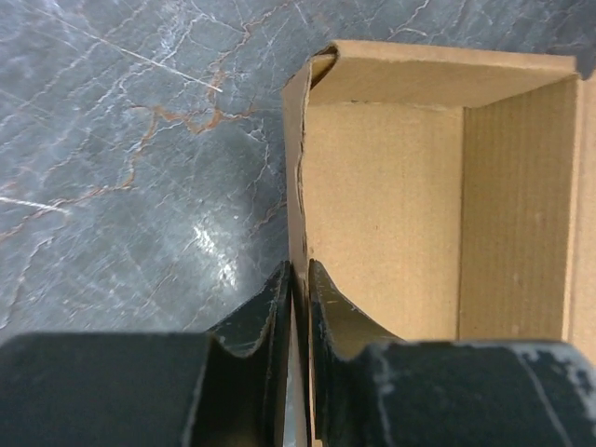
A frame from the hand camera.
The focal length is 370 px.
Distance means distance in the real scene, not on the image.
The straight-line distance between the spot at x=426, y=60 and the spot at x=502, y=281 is 102 mm.
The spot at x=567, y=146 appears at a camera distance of 132 mm.
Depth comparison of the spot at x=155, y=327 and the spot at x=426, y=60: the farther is the spot at x=155, y=327.
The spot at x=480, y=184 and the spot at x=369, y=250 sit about 57 mm from each other.
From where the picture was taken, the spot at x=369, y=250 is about 160 mm away.
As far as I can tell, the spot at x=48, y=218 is 166 mm from the camera.
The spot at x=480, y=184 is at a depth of 161 mm.
